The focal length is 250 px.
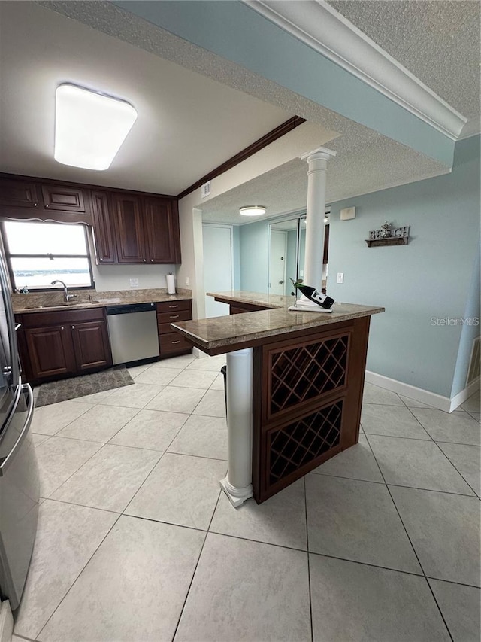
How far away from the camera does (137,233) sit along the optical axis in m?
3.58

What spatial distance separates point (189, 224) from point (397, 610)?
12.8 feet

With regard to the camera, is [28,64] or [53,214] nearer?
[28,64]

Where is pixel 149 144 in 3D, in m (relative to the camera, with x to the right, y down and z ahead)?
(-0.81, -1.56, 2.17)

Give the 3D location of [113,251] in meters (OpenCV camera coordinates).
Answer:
(-1.77, -0.96, 3.42)

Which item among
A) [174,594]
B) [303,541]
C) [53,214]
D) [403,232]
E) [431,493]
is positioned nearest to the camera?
[174,594]

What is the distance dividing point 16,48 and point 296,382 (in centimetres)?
226

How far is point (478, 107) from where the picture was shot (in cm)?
165

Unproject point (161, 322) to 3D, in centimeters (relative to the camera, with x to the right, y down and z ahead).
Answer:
(-118, 2, 365)

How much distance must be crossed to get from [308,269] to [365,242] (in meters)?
1.29

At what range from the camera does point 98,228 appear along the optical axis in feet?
10.8

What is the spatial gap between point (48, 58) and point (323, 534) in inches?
113

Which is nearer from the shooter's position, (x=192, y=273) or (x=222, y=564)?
(x=222, y=564)

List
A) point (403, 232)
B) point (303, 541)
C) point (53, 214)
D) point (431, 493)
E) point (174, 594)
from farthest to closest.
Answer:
point (53, 214)
point (403, 232)
point (431, 493)
point (303, 541)
point (174, 594)

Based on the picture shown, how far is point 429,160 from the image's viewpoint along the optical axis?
184 cm

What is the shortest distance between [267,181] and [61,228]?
283 centimetres

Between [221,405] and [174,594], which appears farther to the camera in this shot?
[221,405]

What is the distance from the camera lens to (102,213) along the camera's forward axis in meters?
3.29

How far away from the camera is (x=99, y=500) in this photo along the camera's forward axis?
1.49 metres

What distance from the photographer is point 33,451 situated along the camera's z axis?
138cm

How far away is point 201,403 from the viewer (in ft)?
8.41

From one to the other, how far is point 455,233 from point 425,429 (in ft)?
5.53

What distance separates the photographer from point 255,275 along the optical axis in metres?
4.77
